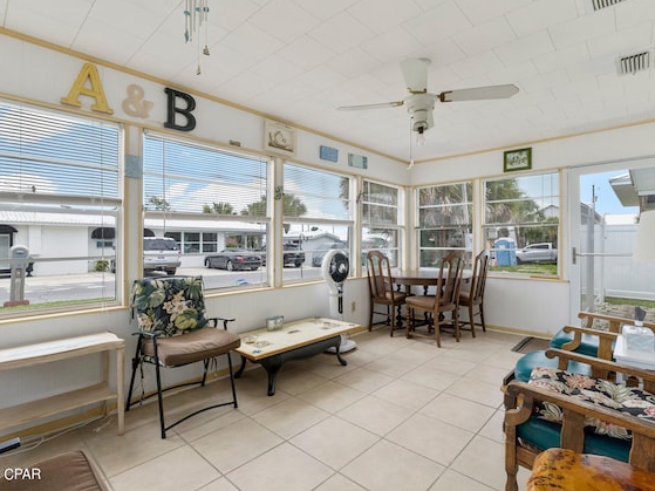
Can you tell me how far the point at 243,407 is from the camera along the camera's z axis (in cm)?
266

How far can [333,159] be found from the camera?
174 inches

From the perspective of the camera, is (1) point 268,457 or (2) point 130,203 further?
(2) point 130,203

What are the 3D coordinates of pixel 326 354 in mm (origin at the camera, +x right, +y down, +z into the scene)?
(-10, 1240, 3814)

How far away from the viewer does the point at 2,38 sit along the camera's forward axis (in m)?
2.21

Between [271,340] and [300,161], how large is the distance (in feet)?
6.85

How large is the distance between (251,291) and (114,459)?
5.75 feet

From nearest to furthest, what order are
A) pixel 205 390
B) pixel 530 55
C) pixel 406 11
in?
pixel 406 11 < pixel 530 55 < pixel 205 390

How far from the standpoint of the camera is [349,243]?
4852mm

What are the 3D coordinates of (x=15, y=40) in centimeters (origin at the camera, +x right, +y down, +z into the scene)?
(-206, -135, 225)

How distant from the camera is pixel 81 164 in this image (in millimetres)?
2548

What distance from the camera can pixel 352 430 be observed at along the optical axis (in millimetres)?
2313

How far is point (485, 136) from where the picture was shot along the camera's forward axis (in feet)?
14.1

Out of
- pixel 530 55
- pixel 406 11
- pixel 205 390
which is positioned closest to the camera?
pixel 406 11

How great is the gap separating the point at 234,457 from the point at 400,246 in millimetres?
4320

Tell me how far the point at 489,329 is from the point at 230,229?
12.8ft

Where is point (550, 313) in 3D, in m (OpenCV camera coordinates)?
(2.93, 0.90, 4.38)

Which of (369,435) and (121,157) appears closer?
(369,435)

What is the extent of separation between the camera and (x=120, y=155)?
2718 mm

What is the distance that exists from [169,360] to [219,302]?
3.32ft

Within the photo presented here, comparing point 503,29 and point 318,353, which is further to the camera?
point 318,353

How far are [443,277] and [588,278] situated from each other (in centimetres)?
173

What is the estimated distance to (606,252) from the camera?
3.99 meters
